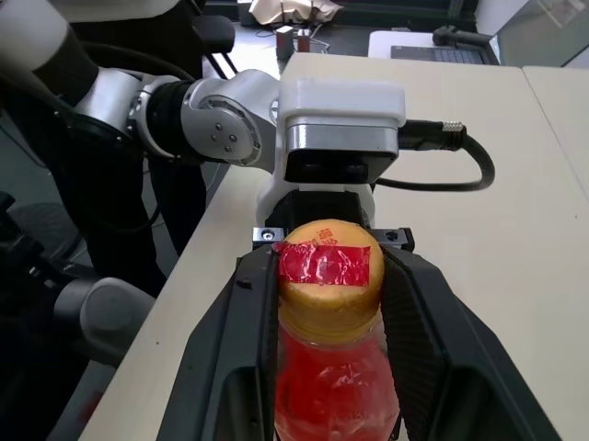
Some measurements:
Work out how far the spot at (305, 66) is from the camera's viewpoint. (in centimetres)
59.3

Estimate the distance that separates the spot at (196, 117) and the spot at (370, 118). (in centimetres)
14.5

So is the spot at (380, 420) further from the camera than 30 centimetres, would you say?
No.

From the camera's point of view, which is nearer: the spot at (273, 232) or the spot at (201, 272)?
spot at (273, 232)

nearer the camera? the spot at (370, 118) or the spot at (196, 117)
spot at (370, 118)

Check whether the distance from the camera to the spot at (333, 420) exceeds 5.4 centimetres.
Yes.

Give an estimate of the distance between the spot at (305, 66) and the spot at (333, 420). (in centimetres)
57.2

